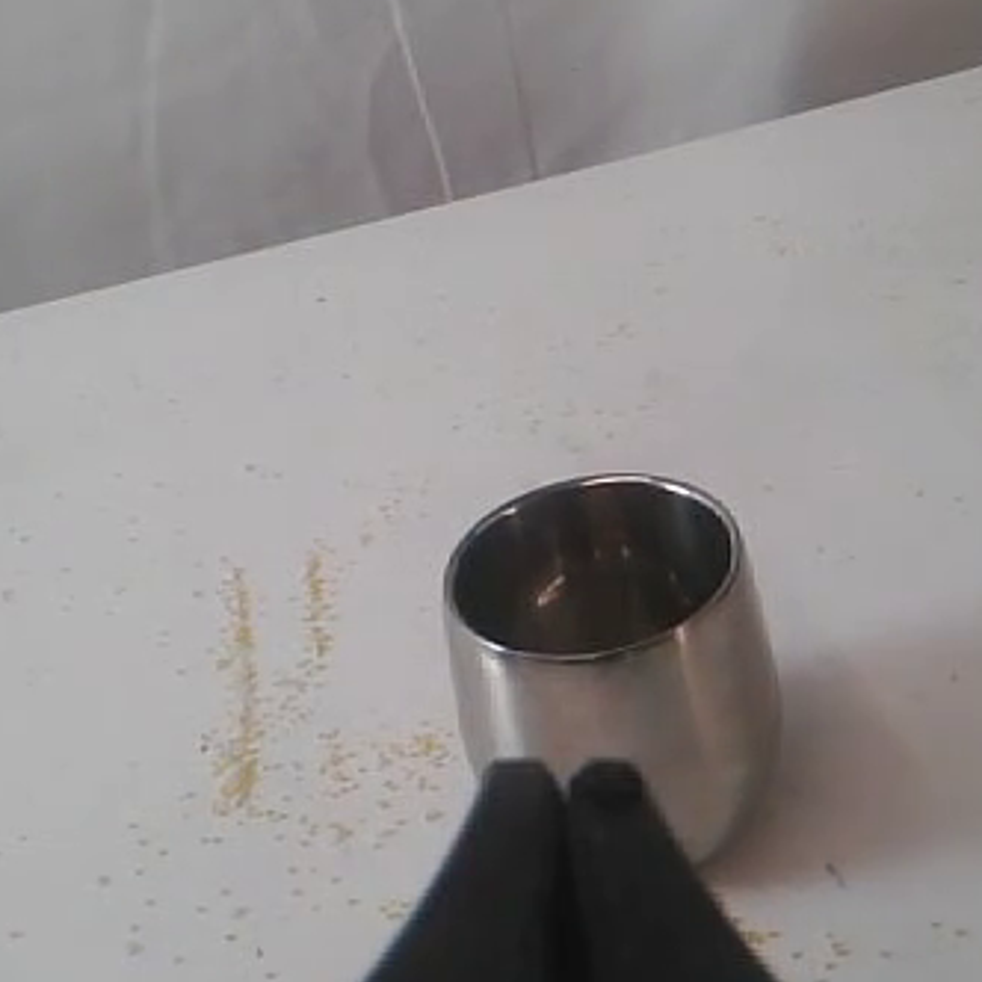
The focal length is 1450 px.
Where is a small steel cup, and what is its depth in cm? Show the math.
Pixel: (601, 616)
Endpoints: (456, 700), (768, 648)
Size in the image = √((768 - 456)² + (700 - 648)²) = 316 px
Real size ≈ 7.1 cm
Depth = focal length · real size / size in the image = 1450 · 7.1 / 316 = 32.6 cm
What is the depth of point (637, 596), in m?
0.351
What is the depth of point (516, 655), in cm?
30.0
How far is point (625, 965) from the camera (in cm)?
8.5
